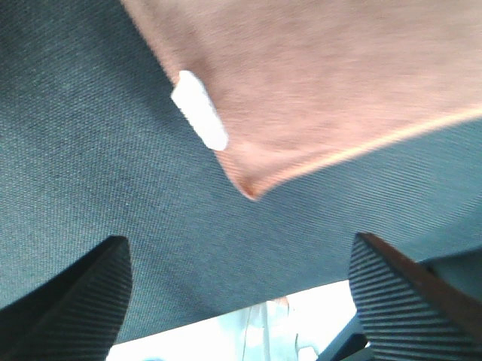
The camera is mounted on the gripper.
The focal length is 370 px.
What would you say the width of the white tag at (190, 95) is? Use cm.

Probably around 1.6 cm.

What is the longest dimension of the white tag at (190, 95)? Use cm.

It's about 4.2 cm long.

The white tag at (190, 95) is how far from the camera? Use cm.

Around 18.2 cm.

